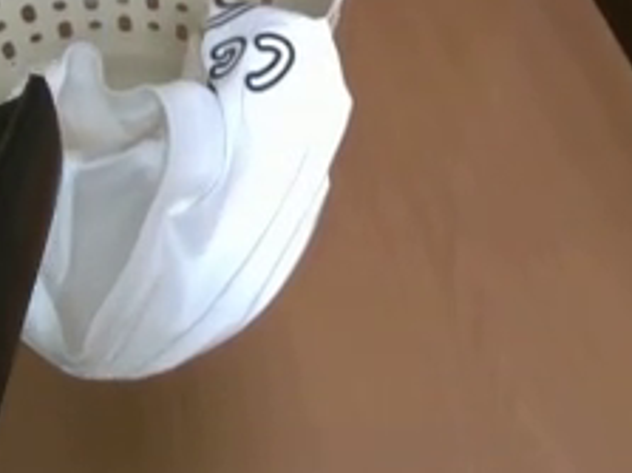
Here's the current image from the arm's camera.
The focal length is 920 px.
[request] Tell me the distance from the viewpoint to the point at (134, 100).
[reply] I'd say 59.3 centimetres.
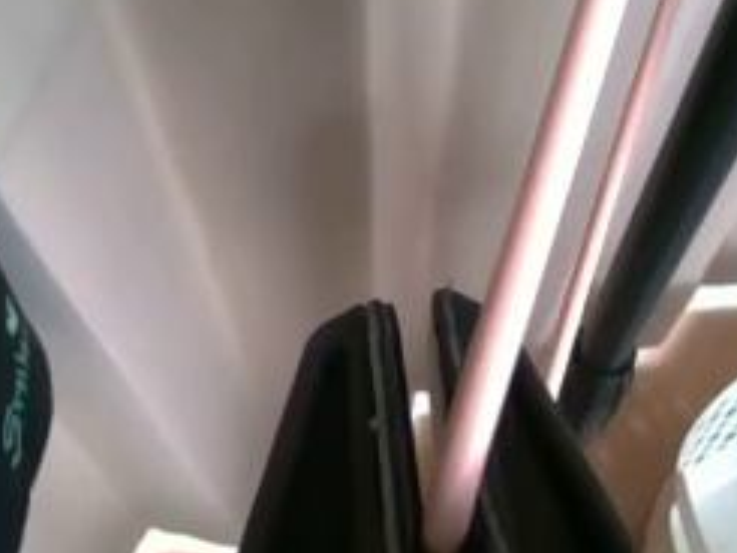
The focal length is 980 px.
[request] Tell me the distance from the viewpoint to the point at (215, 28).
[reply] I'd say 56.7 centimetres.
